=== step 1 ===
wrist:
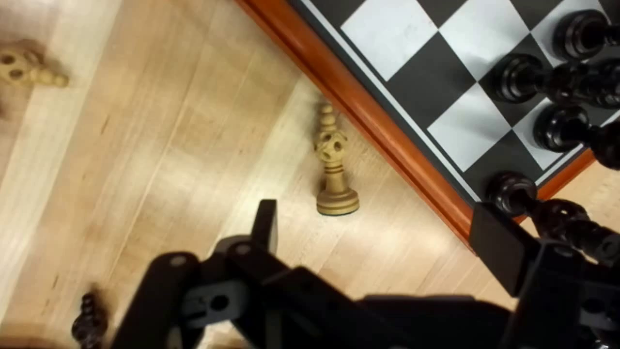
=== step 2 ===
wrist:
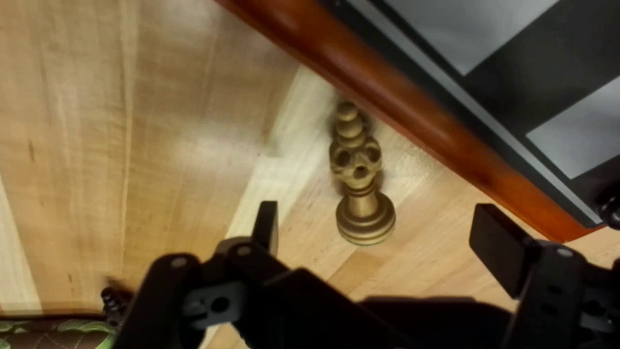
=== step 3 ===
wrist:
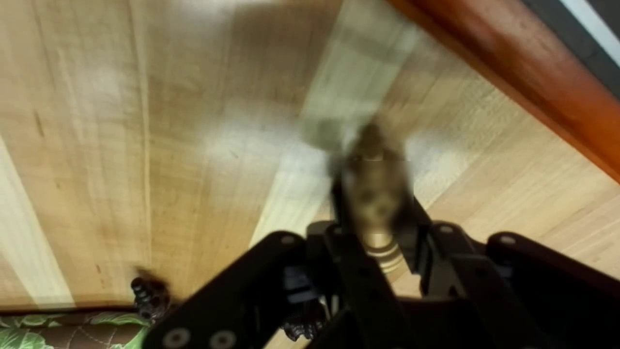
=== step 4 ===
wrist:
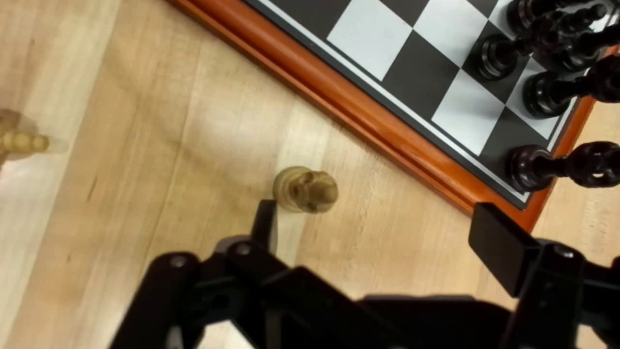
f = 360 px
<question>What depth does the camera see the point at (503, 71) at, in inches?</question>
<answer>8.4 inches</answer>
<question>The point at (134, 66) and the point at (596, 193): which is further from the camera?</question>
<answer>the point at (596, 193)</answer>
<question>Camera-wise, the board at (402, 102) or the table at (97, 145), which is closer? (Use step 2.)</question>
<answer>the board</answer>
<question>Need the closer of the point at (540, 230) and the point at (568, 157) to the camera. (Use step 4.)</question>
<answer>the point at (568, 157)</answer>
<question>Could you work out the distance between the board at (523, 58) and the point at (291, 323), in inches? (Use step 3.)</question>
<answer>8.1 inches</answer>
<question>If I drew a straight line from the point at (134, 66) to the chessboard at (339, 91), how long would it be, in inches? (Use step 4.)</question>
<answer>4.5 inches</answer>
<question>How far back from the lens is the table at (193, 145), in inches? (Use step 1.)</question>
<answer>8.8 inches</answer>
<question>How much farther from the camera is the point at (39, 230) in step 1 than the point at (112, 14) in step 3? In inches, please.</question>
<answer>5.1 inches</answer>
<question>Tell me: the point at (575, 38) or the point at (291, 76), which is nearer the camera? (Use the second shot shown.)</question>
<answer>the point at (575, 38)</answer>
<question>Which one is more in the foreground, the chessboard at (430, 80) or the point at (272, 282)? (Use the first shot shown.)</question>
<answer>the point at (272, 282)</answer>
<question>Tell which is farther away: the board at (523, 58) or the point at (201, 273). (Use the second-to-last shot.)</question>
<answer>the point at (201, 273)</answer>
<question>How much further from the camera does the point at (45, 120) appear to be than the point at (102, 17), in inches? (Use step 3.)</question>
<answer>1.1 inches</answer>
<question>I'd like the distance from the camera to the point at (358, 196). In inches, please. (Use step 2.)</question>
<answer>5.9 inches</answer>
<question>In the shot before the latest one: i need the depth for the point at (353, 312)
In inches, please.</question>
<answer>3.2 inches</answer>
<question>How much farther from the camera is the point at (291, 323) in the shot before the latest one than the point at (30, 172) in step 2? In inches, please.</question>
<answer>3.1 inches</answer>
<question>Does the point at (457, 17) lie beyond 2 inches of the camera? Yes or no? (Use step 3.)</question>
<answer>yes</answer>
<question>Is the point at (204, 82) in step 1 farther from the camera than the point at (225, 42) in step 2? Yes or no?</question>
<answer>yes</answer>
